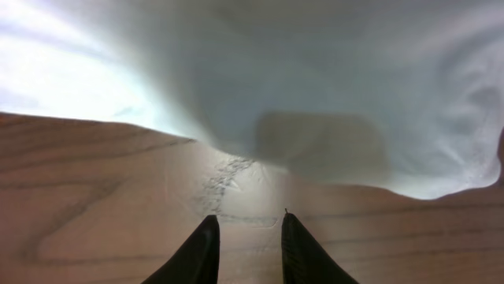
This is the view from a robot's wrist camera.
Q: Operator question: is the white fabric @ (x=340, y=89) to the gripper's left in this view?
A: no
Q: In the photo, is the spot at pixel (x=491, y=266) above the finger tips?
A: no
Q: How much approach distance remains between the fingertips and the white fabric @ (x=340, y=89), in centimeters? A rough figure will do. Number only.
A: 4
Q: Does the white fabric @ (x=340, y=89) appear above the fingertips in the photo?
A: yes
